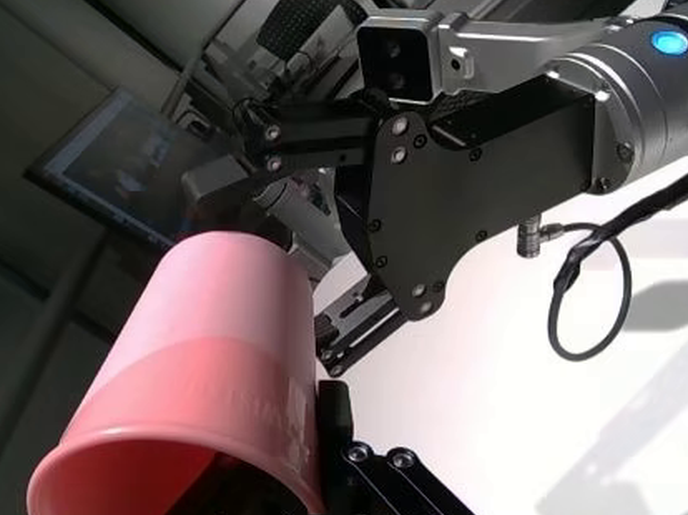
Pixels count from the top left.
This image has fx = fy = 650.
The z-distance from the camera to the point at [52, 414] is 1142 millimeters.
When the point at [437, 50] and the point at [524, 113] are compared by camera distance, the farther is the point at [437, 50].
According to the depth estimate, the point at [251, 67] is 3372 millimeters from the camera.
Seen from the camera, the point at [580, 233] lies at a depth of 547 millimeters.
